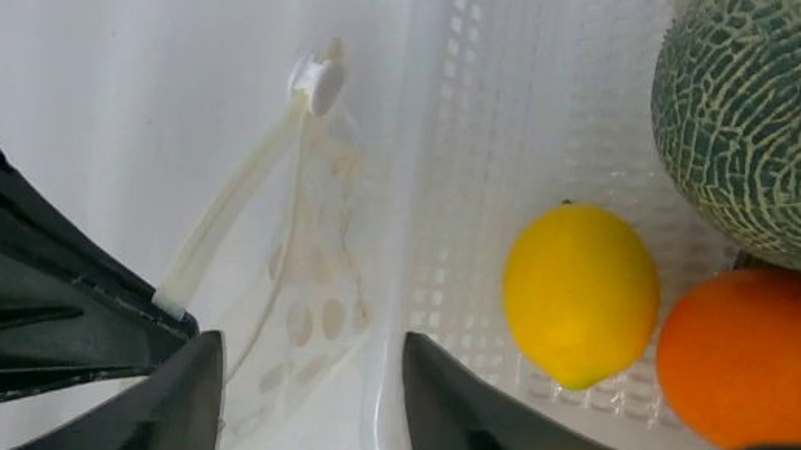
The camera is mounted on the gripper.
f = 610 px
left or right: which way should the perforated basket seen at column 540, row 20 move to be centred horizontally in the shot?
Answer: left
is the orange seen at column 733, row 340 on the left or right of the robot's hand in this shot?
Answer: right
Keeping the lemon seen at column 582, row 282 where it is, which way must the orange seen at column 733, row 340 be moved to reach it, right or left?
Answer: left
